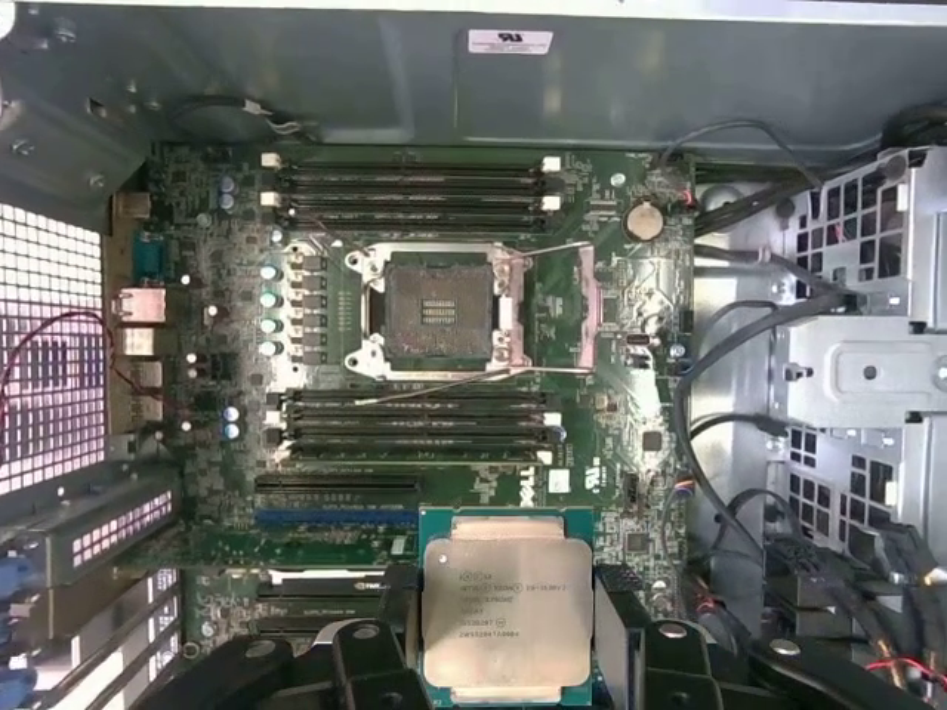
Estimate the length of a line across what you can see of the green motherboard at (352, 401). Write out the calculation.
Actual size ≈ 28.0 cm
Endpoints: (164, 398), (667, 406)
Size in pixels = sqrt((667 - 164)^2 + (406 - 398)^2) = 503 px
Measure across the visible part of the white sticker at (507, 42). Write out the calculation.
Actual size ≈ 3.1 cm
Endpoints: (468, 42), (551, 42)
Size in pixels = 551 - 468 = 83 px
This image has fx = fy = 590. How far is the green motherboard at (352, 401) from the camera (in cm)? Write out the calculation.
Distance from the camera = focal length * actual size / size in pixels = 590 * 28.0 / 503 = 32.8 cm
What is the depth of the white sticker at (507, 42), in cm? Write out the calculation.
Distance from the camera = focal length * actual size / size in pixels = 590 * 3.1 / 83 = 22.0 cm
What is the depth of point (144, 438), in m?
0.32
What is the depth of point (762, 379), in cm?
34.9
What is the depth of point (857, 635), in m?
0.26
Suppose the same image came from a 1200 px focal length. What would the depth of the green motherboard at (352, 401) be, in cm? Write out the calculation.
Distance from the camera = focal length * actual size / size in pixels = 1200 * 28.0 / 503 = 66.8 cm
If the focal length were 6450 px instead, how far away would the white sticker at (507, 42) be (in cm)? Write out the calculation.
Distance from the camera = focal length * actual size / size in pixels = 6450 * 3.1 / 83 = 240.9 cm
